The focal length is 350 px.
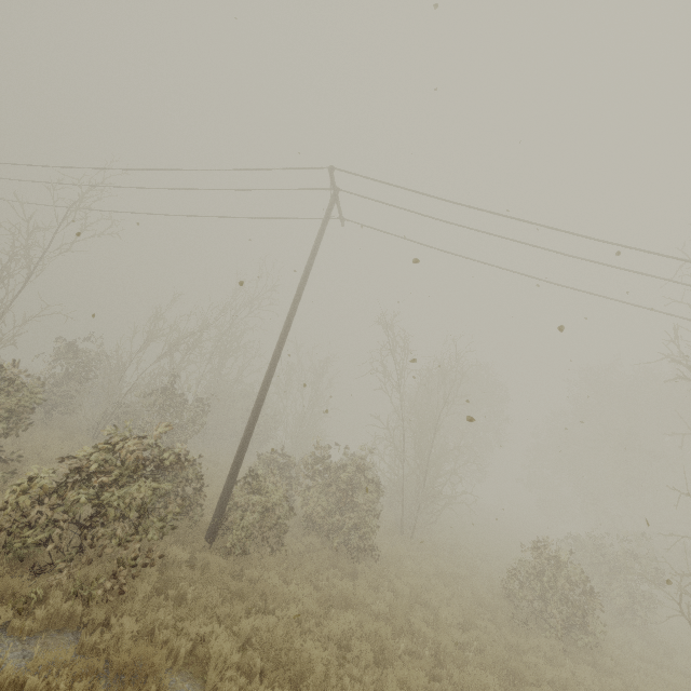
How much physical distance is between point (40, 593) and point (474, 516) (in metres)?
33.7

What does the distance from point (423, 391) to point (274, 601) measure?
16226mm

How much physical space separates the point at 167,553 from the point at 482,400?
111 ft

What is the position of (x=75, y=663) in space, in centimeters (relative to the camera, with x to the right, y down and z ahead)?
(-356, 418, 455)

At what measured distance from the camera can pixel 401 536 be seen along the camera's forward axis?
17.1 m

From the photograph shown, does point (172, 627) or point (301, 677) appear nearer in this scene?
point (301, 677)

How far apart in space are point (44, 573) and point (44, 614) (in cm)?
185

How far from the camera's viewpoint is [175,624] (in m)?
6.70

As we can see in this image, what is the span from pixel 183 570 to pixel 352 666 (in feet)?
13.1

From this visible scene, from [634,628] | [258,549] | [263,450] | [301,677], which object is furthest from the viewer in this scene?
[263,450]

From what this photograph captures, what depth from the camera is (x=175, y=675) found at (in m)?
5.42

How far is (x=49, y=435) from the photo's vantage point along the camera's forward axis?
15.3 meters

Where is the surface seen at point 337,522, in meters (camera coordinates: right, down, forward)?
(-0.29, 6.22, 12.16)

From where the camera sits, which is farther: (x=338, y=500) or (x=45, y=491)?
(x=338, y=500)

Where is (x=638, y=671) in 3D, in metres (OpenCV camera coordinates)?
(9.01, 10.00, 10.62)

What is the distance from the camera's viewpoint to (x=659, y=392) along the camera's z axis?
2823 cm

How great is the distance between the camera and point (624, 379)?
31.0 meters

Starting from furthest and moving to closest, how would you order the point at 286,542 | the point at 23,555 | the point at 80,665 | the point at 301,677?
1. the point at 286,542
2. the point at 23,555
3. the point at 301,677
4. the point at 80,665

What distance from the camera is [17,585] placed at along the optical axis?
18.0 ft

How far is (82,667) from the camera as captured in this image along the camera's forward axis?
4477 mm

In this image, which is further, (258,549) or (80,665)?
(258,549)

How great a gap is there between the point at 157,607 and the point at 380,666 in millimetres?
4427

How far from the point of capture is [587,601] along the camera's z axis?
1034 cm
